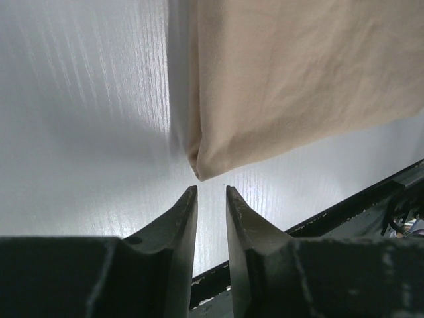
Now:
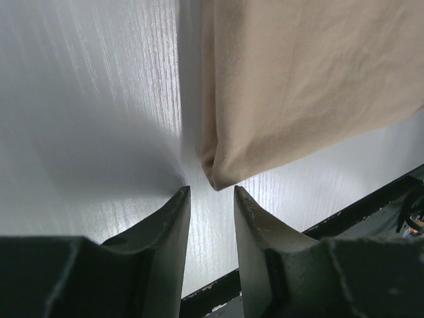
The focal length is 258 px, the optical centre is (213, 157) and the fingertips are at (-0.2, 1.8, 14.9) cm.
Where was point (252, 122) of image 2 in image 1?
[233, 118]
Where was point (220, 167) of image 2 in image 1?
[203, 157]
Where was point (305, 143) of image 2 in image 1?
[284, 140]
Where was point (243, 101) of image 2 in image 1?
[226, 98]
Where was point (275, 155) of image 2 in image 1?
[256, 150]
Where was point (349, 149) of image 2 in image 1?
[330, 151]
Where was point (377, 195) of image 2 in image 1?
[360, 198]
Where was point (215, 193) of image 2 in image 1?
[200, 184]
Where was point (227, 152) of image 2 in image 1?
[210, 144]
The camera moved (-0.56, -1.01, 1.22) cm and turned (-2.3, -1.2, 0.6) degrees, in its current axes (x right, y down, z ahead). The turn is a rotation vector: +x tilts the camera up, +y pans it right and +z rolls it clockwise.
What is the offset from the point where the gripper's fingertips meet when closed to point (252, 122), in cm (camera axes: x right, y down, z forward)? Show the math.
In image 1: (233, 118)
Lens distortion: small
Without the rotation = (233, 118) rotated by (2.3, 1.2, -0.6) degrees = (238, 107)
Disparity in y = 107 - 122 = -15 px
Pixels from centre = 107 - 157 = -50 px
Depth = (focal length * move down - pixels from centre * move ahead) / disparity = (258 * (-1.01) - (-50) * 1.22) / (-15) = (-260.58 - (-61)) / (-15) = -199.58 / (-15) = 13.3 cm
Right of the camera = (x - centre x) * depth / focal length = (252 - 213) * 13.3 / 258 = 2.0 cm
Down from the camera = (y - centre y) * depth / focal length = (122 - 157) * 13.3 / 258 = -1.8 cm
Offset = (right, down, depth) - fingertips = (2.0, -1.8, 13.3) - (-0.2, 1.8, 14.9) = (2.2, -3.6, -1.6) cm
Would the fingertips close on that exact spot? no
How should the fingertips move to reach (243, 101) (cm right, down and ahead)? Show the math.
In image 1: (226, 98)
Lens distortion: small
Without the rotation = (226, 98) rotated by (2.3, 1.2, -0.6) degrees = (231, 87)
Disparity in y = 87 - 101 = -14 px
Pixels from centre = 87 - 157 = -70 px
Depth = (focal length * move down - pixels from centre * move ahead) / disparity = (258 * (-1.01) - (-70) * 1.22) / (-14) = (-260.58 - (-85.4)) / (-14) = -175.18 / (-14) = 12.5 cm
Right of the camera = (x - centre x) * depth / focal length = (243 - 213) * 12.5 / 258 = 1.5 cm
Down from the camera = (y - centre y) * depth / focal length = (101 - 157) * 12.5 / 258 = -2.7 cm
Offset = (right, down, depth) - fingertips = (1.5, -2.7, 12.5) - (-0.2, 1.8, 14.9) = (1.7, -4.5, -2.4) cm
Would the fingertips close on that exact spot? no
